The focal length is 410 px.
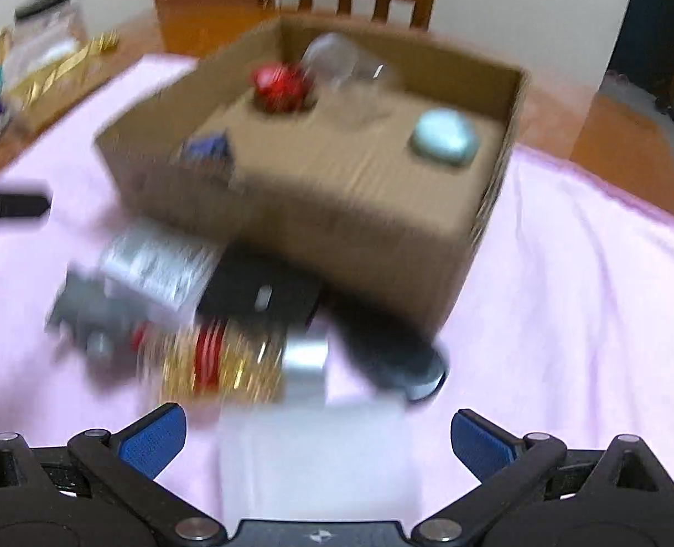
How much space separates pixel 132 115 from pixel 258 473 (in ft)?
0.817

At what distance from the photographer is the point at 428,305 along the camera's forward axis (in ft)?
0.687

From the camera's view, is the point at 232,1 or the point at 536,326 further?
the point at 232,1

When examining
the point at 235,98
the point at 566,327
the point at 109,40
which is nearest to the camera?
the point at 566,327

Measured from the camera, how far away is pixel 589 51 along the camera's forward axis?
1.452 m

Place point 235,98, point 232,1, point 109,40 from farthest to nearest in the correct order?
point 232,1 > point 109,40 > point 235,98

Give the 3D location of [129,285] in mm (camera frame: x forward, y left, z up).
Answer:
(239, 131, -6)

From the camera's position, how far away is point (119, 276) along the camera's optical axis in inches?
9.55

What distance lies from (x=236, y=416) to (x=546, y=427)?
16.9 centimetres

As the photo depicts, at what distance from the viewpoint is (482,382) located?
213mm

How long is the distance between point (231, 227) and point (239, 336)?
77 mm

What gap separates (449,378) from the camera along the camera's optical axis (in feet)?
0.707

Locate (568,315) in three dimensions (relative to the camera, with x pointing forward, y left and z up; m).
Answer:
(0.238, -0.151, -0.024)

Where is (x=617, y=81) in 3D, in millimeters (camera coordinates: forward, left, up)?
(2316, -2096, 1497)

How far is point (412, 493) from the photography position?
17.6 centimetres

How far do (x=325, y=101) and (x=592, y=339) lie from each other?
0.293 meters

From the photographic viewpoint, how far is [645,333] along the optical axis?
0.746 feet

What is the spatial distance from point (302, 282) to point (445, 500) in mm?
140

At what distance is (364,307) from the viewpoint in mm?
230

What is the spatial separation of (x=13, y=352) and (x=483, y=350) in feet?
1.014

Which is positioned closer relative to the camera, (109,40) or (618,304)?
(618,304)

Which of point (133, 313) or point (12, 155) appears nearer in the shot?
point (133, 313)

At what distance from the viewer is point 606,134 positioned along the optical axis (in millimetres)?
389
